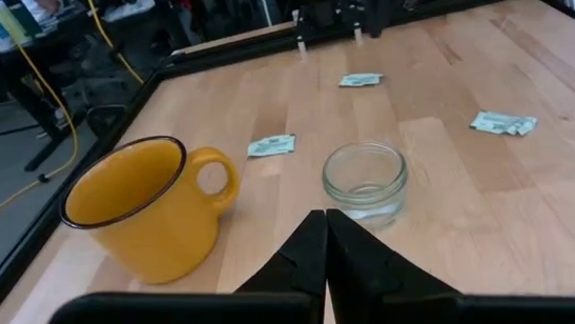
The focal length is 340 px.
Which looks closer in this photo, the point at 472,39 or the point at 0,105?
the point at 472,39

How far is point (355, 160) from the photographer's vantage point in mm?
321

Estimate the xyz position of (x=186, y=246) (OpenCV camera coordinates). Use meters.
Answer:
(-0.090, 0.076, 0.305)

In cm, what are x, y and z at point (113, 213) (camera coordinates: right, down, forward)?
(-16.7, 4.9, 32.7)

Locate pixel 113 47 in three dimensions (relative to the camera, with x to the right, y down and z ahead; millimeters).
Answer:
(-1004, -656, 1972)

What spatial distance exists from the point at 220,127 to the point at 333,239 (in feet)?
1.51

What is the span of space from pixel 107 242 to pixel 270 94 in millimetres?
363

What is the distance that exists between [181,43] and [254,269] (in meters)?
2.20

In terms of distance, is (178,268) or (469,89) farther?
(469,89)

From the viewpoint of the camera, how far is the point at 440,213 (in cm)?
30.0

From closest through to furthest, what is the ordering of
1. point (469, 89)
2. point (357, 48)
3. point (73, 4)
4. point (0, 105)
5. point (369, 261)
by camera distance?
point (369, 261), point (469, 89), point (357, 48), point (73, 4), point (0, 105)

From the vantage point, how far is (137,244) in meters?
0.28

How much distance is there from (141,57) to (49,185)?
1086mm

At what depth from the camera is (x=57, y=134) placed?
2.86m

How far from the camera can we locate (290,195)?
0.37 metres

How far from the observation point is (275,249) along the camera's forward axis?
31.8cm

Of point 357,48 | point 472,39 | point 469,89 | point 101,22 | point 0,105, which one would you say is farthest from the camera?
point 0,105

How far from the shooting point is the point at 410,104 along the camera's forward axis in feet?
1.44

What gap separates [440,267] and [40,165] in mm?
3104

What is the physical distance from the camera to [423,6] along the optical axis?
25.01 inches

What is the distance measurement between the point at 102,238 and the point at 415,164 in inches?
11.73

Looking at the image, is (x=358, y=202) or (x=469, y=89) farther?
(x=469, y=89)

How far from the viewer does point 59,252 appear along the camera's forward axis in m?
0.39
